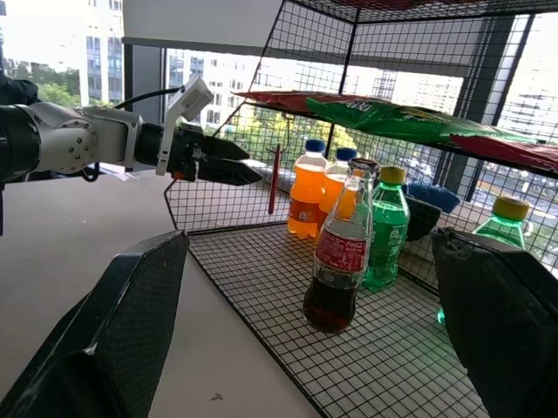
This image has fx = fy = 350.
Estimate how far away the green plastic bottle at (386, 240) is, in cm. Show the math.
Physical span ~ 15.2 cm
Edges: (381, 288), (395, 167)
Span in pixels = sqrt((395 - 381)**2 + (288 - 167)**2) = 122 px
Distance = focal length * physical span / span in pixels = 350 * 15.2 / 122 = 43.6 cm
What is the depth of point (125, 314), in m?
0.07
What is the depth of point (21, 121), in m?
0.29
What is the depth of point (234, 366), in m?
0.30
